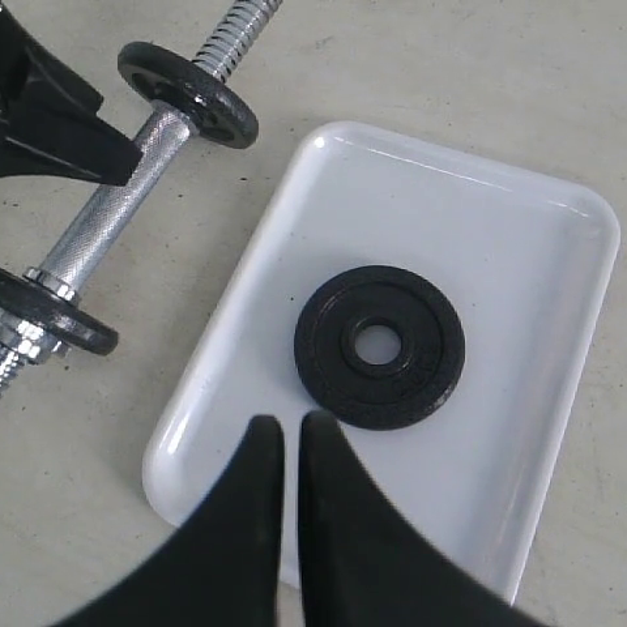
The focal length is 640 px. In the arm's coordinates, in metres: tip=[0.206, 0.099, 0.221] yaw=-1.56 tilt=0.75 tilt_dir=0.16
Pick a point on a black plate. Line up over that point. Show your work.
Black plate: at (419, 359)
Spot straight below the gripper: (344, 518)
Gap right in the image: about 0.044 m
Gap up in the image: about 0.081 m
Image right, in the arm's axes = (cos(yaw), sin(yaw)) = (cos(-1.56), sin(-1.56)) = (0.011, -1.000)
Image up, in the arm's axes = (-sin(yaw), cos(yaw)) = (1.000, 0.011)
Move = gap right * image right + gap up * image up = 0.044 * (0.011, -1.000) + 0.081 * (1.000, 0.011) = (0.081, -0.043) m
Goal = tip + move = (0.206, 0.099) + (0.081, -0.043) = (0.287, 0.056) m
Distance to move = sqrt(0.081^2 + (-0.043)^2) = 0.092 m
Already lined up (within 0.02 m)? 0.092 >= 0.02, so no
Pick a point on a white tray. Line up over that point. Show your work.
White tray: at (465, 222)
Spot straight below the gripper: (344, 518)
Gap right in the image: about 0.078 m
Gap up in the image: about 0.170 m
Image right, in the arm's axes = (cos(yaw), sin(yaw)) = (cos(-1.56), sin(-1.56)) = (0.011, -1.000)
Image up, in the arm's axes = (-sin(yaw), cos(yaw)) = (1.000, 0.011)
Move = gap right * image right + gap up * image up = 0.078 * (0.011, -1.000) + 0.170 * (1.000, 0.011) = (0.171, -0.076) m
Goal = tip + move = (0.206, 0.099) + (0.171, -0.076) = (0.377, 0.023) m
Distance to move = sqrt(0.171^2 + (-0.076)^2) = 0.187 m
Already lined up (within 0.02 m)? 0.187 >= 0.02, so no
